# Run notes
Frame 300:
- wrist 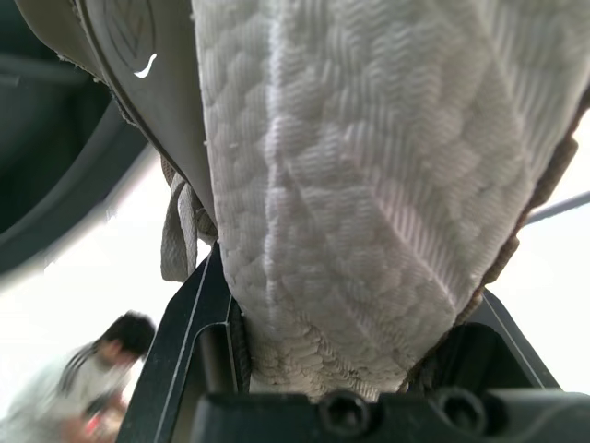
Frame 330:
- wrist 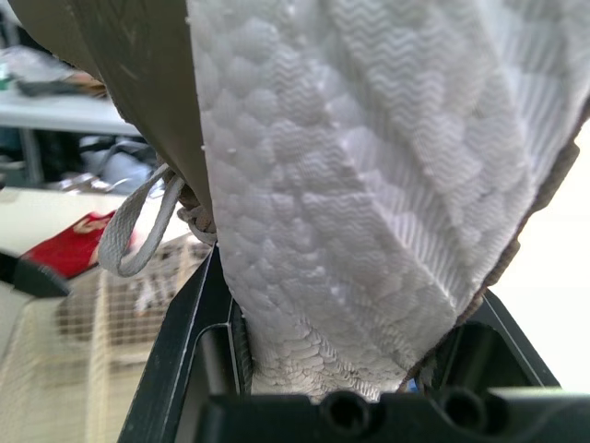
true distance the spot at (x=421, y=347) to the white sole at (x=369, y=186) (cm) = 3.1
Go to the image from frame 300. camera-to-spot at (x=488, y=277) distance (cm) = 6.5
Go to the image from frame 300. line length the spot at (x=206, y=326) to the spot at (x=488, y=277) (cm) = 5.1
